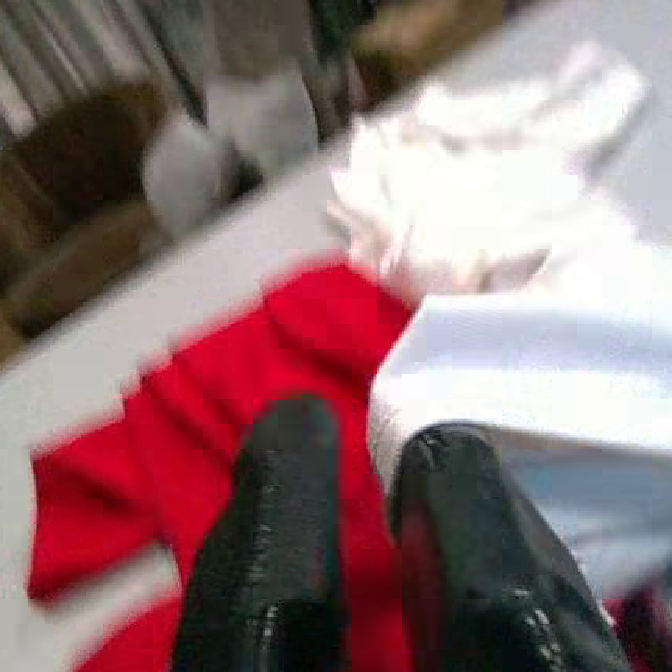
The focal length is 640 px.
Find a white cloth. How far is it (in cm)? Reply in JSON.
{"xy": [460, 190], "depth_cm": 42.7}
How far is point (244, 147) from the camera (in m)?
1.150
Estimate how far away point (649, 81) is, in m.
0.440
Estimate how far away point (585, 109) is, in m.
0.435
